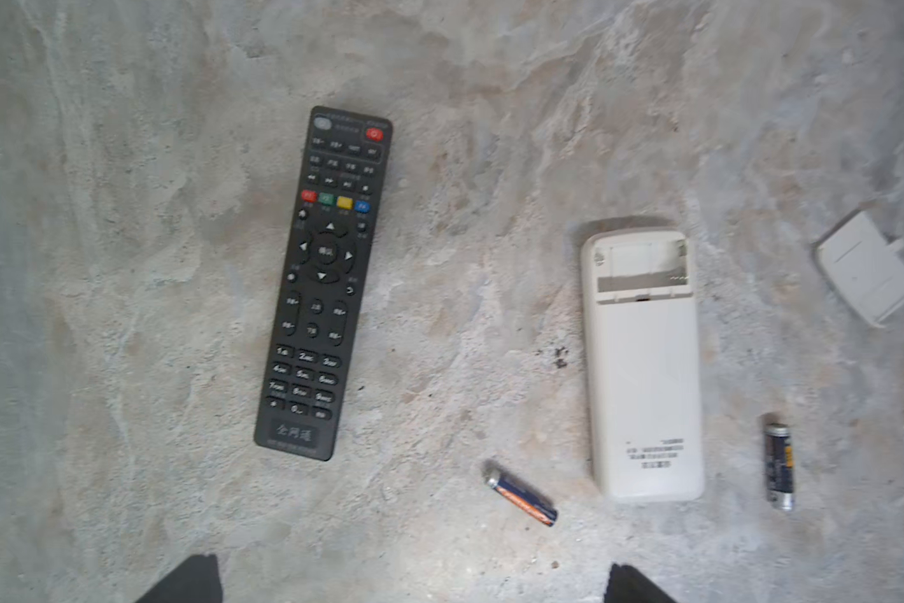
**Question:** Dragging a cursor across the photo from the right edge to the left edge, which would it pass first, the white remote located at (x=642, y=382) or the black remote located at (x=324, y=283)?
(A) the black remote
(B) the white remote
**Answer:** B

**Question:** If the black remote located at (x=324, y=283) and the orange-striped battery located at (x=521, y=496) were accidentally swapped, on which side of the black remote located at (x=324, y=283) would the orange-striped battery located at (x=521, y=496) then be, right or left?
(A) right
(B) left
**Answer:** B

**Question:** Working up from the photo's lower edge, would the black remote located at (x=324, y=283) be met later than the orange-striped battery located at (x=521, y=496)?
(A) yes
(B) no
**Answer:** A

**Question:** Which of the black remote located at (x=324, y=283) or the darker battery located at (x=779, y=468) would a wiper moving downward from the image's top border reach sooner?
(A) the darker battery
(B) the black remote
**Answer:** B

